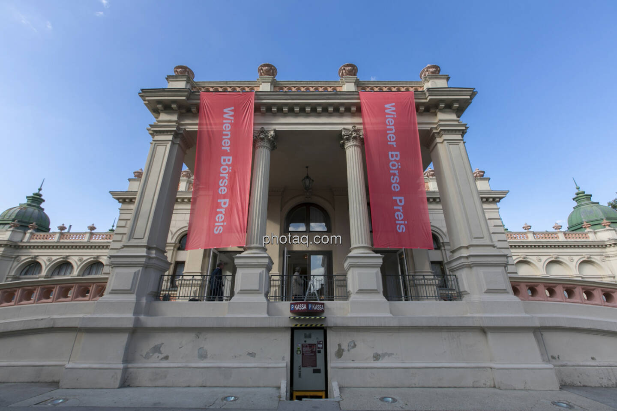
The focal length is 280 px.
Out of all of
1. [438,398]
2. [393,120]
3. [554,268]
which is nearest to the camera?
[438,398]

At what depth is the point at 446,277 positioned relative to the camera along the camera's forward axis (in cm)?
807

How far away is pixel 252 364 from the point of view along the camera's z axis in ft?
20.9

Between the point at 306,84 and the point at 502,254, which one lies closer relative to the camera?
the point at 502,254

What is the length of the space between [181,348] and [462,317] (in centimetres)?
684

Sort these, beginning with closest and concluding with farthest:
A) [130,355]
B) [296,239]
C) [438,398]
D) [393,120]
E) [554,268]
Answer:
1. [438,398]
2. [130,355]
3. [393,120]
4. [296,239]
5. [554,268]

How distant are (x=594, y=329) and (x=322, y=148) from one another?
9.54m

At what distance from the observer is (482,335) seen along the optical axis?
6.79 metres

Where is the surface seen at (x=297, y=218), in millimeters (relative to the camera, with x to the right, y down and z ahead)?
(-586, 652, 14281)

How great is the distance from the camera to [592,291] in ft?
26.1

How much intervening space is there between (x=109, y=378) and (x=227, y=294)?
3.73m

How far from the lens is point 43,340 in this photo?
682cm

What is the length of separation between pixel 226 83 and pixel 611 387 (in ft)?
47.0

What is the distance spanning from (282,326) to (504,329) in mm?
5349

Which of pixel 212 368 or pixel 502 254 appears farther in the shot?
pixel 502 254

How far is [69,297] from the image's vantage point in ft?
24.7

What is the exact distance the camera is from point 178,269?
15023 millimetres

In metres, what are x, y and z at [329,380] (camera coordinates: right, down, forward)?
(0.48, 4.01, 6.33)

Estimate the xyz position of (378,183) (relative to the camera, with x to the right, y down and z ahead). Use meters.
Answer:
(2.13, -0.66, 8.49)

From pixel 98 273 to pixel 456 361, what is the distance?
110 ft

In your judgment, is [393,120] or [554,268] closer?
[393,120]

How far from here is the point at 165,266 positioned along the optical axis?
8188 mm

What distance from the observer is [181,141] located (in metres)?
9.50
